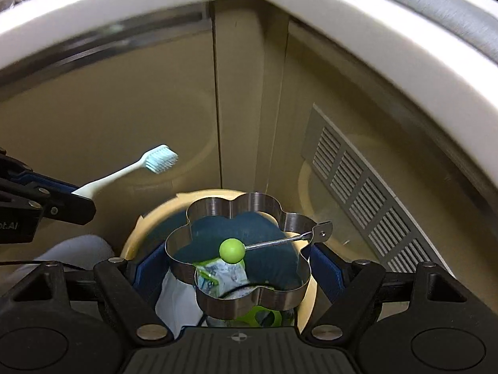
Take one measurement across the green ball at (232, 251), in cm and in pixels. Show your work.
Physical span ≈ 1.2 cm
Edges: (219, 251), (244, 251)
Span in the image = 244 − 219 = 25 px
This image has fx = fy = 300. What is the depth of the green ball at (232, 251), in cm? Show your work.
Distance from the camera = focal length × physical span ÷ span in the image = 300 × 1.2 ÷ 25 = 14.4 cm
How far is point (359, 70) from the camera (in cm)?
22.4
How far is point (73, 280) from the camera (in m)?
0.078
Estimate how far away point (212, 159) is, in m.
0.477
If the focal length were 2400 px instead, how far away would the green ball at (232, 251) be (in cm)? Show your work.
Distance from the camera = focal length × physical span ÷ span in the image = 2400 × 1.2 ÷ 25 = 115.2 cm
